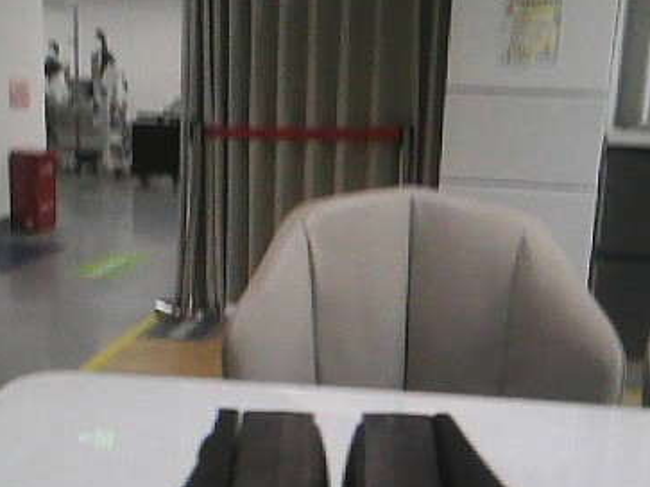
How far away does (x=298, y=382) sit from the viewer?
3.600ft

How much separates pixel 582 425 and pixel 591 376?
0.252 metres

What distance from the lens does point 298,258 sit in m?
1.129

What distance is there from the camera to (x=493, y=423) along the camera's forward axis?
2.649ft

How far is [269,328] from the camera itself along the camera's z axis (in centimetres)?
107.5

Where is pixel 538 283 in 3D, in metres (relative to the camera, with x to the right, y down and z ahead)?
(0.271, 0.051, 1.110)

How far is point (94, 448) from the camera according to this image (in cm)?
71.5

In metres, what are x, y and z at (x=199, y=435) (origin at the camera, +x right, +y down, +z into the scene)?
(-0.107, 0.165, 0.748)

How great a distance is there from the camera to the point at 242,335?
105.4 cm

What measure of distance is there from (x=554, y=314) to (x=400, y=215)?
245 millimetres

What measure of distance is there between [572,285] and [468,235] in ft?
0.491

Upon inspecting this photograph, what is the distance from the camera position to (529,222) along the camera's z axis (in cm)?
117.4

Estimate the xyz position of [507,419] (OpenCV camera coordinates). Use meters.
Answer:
(0.172, 0.166, 0.819)

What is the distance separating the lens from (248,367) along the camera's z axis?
3.435 feet

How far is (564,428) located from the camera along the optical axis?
802 mm

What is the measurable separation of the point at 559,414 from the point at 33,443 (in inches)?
18.85
